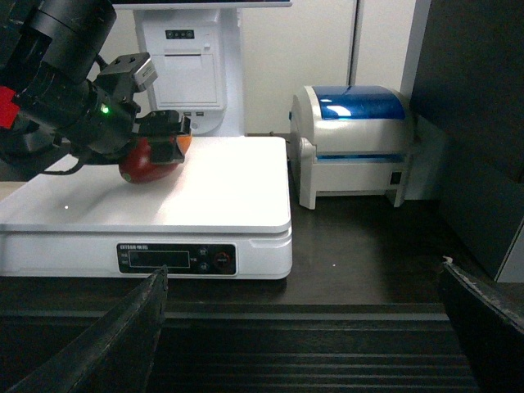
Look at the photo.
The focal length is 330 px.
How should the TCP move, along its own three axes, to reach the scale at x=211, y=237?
7.4 cm to the left / 14.0 cm down / 21.4 cm forward
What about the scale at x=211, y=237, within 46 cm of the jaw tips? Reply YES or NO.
YES
